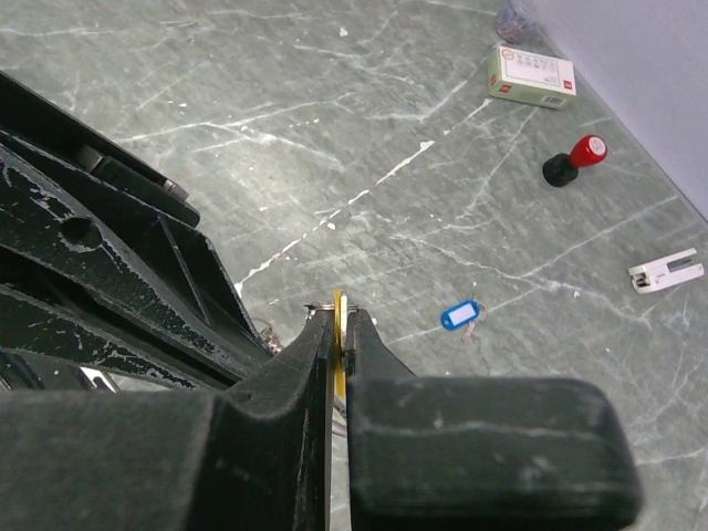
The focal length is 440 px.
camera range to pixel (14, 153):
11.1 centimeters
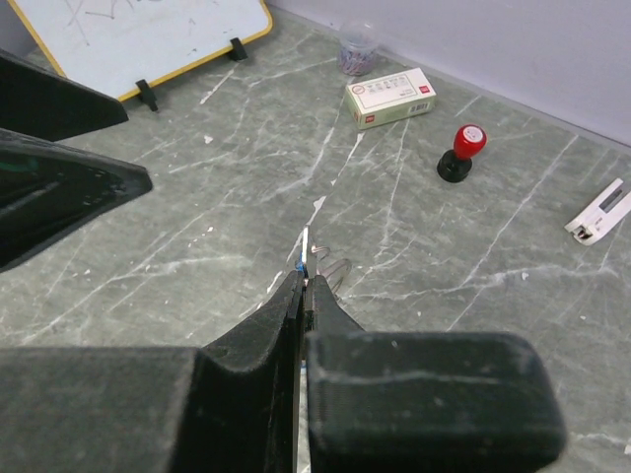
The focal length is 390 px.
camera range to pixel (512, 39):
52.5 centimeters
